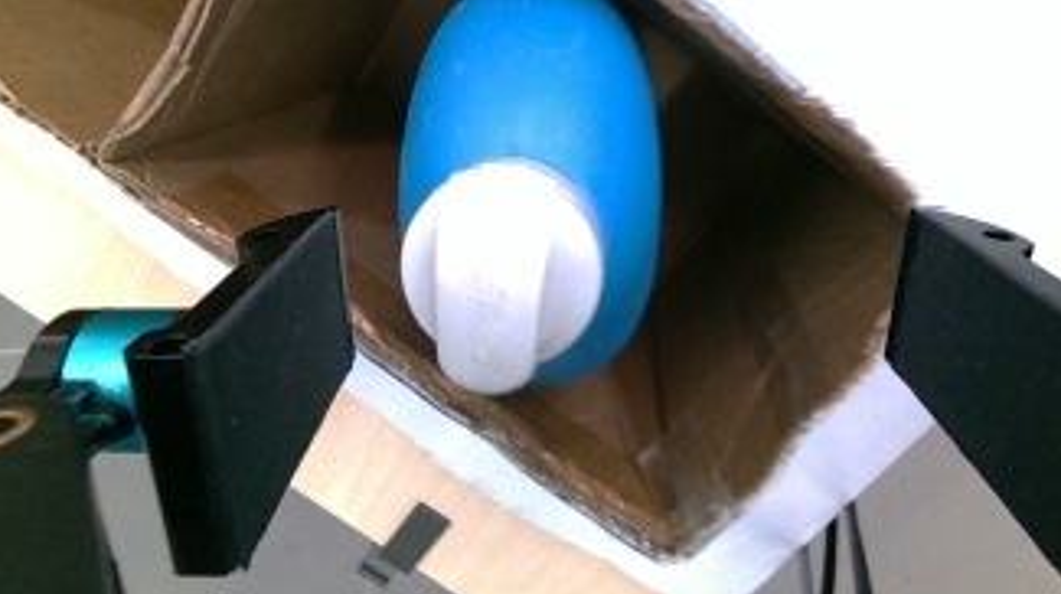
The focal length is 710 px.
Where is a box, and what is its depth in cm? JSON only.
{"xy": [109, 27], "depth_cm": 19.2}
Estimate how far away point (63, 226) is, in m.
0.342
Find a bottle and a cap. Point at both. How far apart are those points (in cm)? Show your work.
Bottle: at (530, 187), depth ≈ 10.8 cm
Cap: at (504, 272), depth ≈ 10.5 cm
Offset in the image plane ≈ 1.3 cm
Depth offset = 10.8 − 10.5 = 0.3 cm
Total distance = √(offset in the image plane² + depth offset²) = √(1.3² + 0.3²) = 1.3 cm
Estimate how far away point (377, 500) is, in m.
0.376
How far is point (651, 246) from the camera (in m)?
0.140
